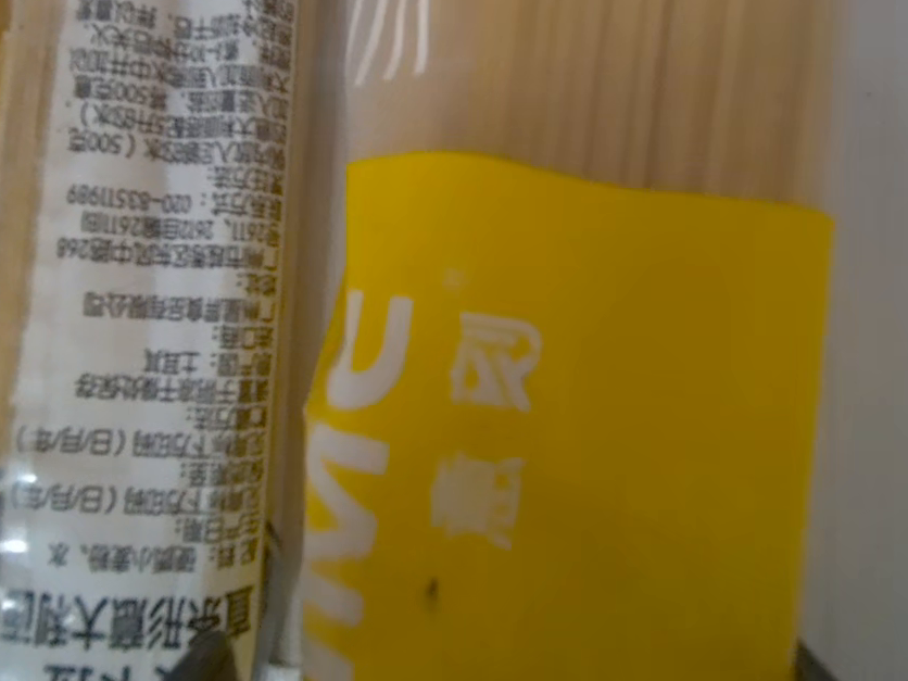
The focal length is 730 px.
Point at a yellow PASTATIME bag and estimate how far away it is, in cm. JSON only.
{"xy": [565, 381], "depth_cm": 7.7}
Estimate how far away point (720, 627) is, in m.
0.075
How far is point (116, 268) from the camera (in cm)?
11.2
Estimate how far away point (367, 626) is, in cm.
7.7
